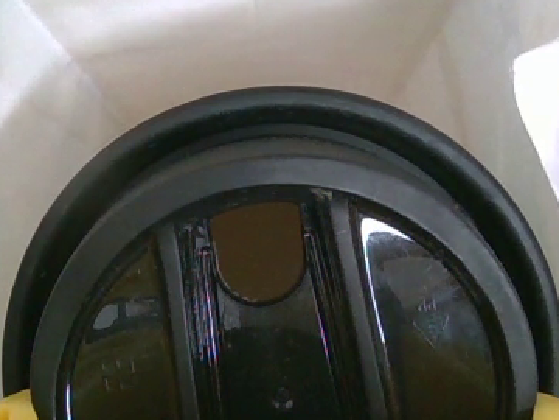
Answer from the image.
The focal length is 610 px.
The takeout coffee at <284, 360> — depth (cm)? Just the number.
8.2
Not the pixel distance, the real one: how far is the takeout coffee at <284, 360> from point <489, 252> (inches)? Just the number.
1.2
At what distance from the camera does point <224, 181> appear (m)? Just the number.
0.076
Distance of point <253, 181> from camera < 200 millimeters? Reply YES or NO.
YES
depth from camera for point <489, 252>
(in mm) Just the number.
80
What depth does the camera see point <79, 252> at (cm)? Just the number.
7.8
